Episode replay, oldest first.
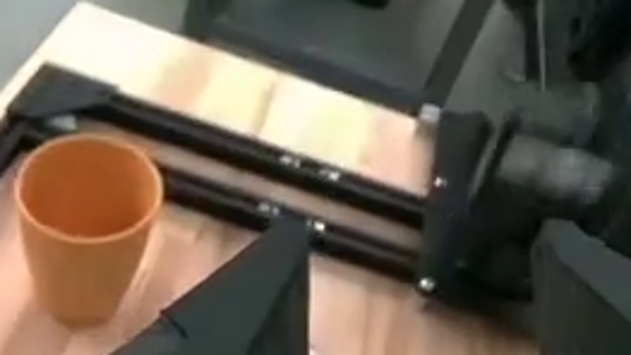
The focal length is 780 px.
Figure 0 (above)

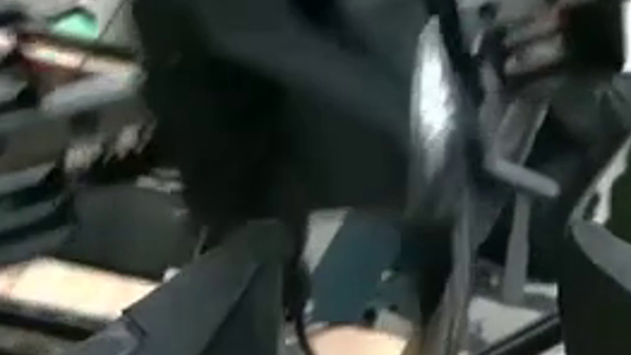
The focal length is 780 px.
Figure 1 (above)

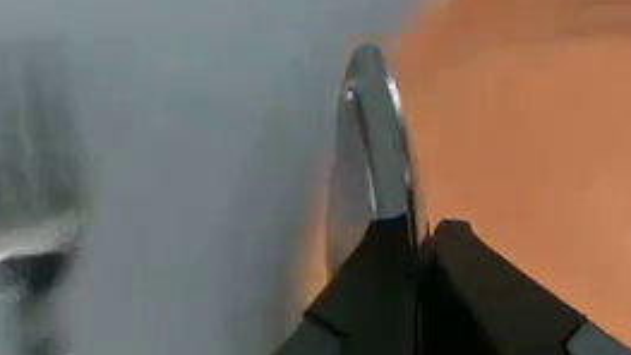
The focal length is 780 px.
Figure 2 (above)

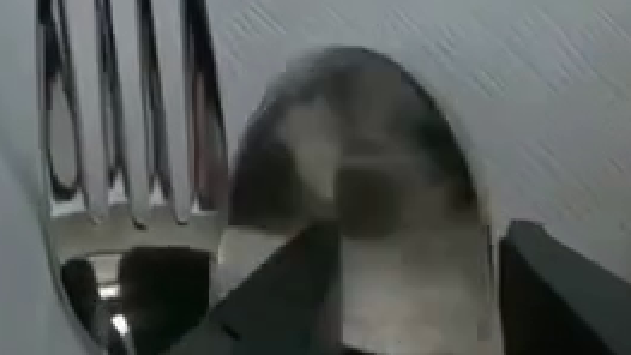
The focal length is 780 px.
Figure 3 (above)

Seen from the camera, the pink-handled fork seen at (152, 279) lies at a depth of 5.0 inches.
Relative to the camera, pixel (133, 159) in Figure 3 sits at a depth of 5.0 inches.
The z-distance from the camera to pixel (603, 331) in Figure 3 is 2.8 inches.
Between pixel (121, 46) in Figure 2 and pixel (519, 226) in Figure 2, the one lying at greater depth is pixel (519, 226) in Figure 2.
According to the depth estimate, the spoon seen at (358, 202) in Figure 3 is 4.9 inches from the camera.
